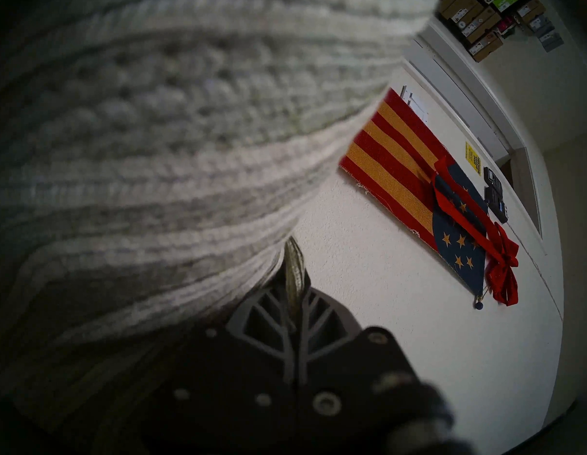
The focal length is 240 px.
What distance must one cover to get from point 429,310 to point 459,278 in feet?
0.49

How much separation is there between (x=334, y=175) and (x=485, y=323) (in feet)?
1.89

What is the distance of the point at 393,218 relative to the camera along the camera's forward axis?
0.47m

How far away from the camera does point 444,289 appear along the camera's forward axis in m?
0.50

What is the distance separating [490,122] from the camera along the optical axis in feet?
4.44

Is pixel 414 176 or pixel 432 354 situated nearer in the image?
pixel 432 354

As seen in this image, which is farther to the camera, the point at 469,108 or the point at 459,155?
the point at 469,108

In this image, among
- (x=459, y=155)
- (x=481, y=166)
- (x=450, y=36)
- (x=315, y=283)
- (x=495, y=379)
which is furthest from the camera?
(x=450, y=36)

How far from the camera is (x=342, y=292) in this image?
1.234 feet

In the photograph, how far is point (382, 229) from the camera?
451 mm

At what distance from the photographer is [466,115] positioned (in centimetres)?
135.4

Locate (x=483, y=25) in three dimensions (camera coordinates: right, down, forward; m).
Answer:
(1.234, -1.298, 1.088)

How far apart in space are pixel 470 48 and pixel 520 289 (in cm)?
161.7

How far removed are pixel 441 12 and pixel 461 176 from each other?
142.5cm

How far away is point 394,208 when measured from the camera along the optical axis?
469 millimetres

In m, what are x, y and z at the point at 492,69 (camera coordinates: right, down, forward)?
(1.560, -1.227, 1.441)

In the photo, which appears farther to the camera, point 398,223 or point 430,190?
point 430,190

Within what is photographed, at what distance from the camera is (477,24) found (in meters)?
1.11

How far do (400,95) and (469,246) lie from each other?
463 millimetres

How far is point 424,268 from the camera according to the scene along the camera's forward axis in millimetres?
481

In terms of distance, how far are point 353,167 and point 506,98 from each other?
2055 millimetres

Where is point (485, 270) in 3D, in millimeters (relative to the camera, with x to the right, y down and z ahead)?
(543, 125, 600)

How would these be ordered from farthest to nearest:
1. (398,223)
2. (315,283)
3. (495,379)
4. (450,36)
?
(450,36) → (495,379) → (398,223) → (315,283)
